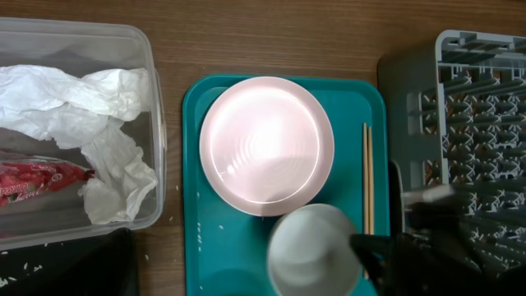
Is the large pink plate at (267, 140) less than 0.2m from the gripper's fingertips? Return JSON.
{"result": false}

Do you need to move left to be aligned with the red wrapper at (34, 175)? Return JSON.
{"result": true}

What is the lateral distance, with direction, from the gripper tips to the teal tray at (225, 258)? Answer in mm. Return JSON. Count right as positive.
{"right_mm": -51}

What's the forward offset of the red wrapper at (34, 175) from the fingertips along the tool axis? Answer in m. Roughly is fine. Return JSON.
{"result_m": 0.14}

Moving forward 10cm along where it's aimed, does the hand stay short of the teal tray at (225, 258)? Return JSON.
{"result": true}

